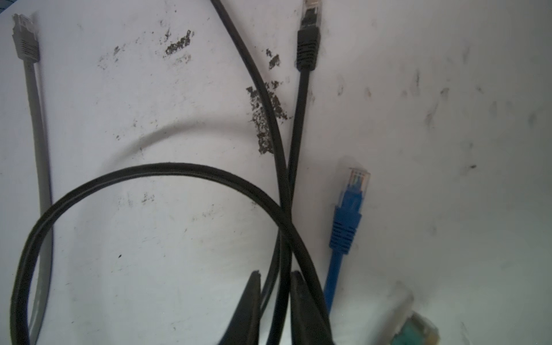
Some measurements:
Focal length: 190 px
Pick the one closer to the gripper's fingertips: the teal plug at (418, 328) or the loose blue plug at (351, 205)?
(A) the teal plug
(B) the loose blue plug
(B)
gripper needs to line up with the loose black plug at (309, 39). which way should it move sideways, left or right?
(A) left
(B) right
(B)
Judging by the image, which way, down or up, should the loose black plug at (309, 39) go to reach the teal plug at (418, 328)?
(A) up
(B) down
(B)
